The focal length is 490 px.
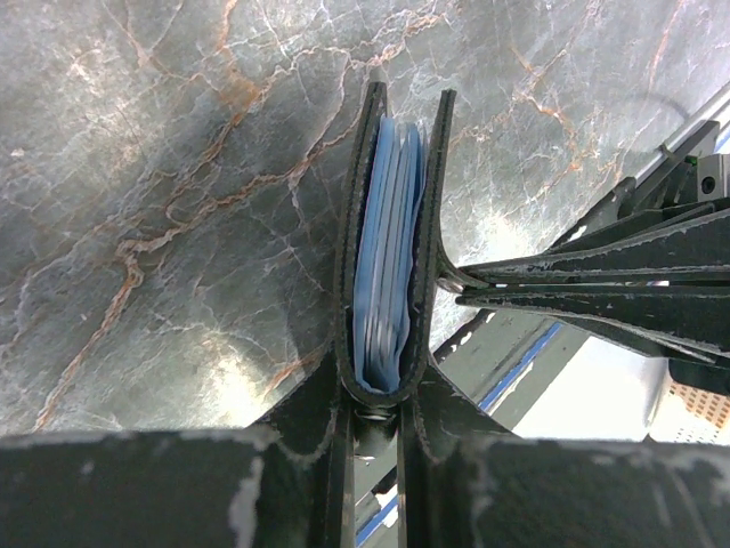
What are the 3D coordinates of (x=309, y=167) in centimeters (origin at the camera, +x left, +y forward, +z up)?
(1.6, 14.3, 3.1)

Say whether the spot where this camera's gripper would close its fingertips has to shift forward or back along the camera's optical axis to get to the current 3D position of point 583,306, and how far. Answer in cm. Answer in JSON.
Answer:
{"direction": "back", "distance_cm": 1.9}

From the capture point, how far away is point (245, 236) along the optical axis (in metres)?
0.14

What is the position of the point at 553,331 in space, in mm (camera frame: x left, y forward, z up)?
(-126, 323, -38)

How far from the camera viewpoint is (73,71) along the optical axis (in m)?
0.10

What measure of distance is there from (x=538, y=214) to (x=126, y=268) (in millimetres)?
206

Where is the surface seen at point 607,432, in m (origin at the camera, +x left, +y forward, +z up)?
(-0.279, 0.553, -0.182)

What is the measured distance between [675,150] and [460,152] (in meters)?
0.29

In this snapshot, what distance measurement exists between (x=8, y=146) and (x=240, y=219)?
0.172ft

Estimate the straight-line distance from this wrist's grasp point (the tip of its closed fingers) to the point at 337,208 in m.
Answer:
0.04

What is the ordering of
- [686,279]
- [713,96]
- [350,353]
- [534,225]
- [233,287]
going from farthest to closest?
[713,96] > [534,225] > [233,287] > [686,279] > [350,353]

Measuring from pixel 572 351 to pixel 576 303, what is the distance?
255 millimetres

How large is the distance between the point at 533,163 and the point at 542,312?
0.399ft

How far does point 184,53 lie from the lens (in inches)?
4.31

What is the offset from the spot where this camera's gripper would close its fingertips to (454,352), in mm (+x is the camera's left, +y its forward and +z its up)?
(-40, 93, -19)

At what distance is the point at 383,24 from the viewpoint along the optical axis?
0.475 ft

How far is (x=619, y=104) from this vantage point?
28.4 centimetres

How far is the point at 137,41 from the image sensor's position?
10.3cm

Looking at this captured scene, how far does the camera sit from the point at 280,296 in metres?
0.15

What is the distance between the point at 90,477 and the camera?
34 mm

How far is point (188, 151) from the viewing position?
0.12 metres

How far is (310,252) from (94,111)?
7.1 cm

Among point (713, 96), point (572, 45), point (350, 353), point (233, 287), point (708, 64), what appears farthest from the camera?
point (713, 96)

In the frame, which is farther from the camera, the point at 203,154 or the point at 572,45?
the point at 572,45

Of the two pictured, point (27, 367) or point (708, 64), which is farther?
point (708, 64)

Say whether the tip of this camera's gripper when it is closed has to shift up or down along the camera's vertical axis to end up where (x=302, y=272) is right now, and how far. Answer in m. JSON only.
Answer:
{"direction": "up", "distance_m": 0.020}
